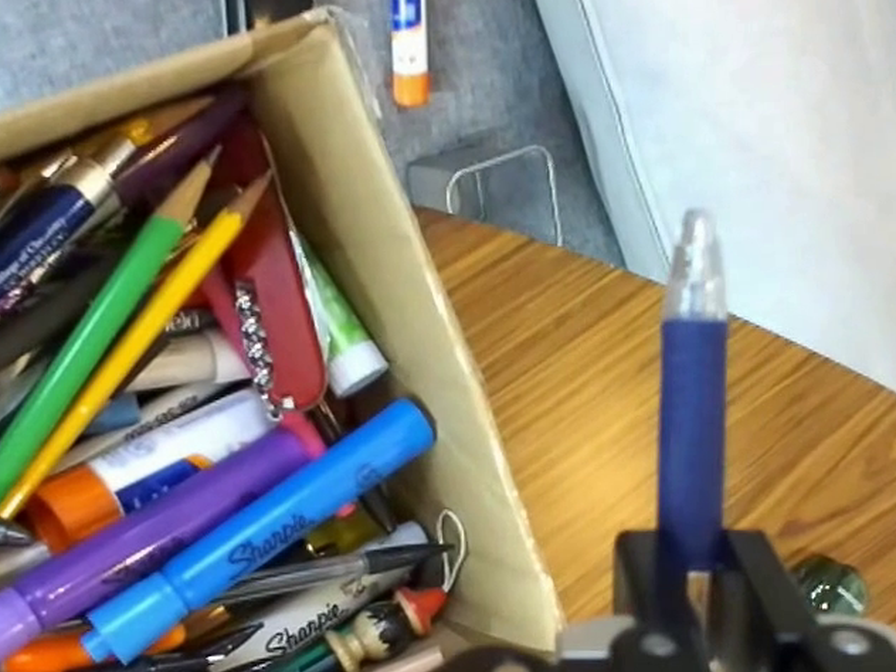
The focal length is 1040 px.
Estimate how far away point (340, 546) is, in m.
0.356
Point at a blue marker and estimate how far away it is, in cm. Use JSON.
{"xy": [390, 440], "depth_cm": 32.5}
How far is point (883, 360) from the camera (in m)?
0.958
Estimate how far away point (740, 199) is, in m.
0.861
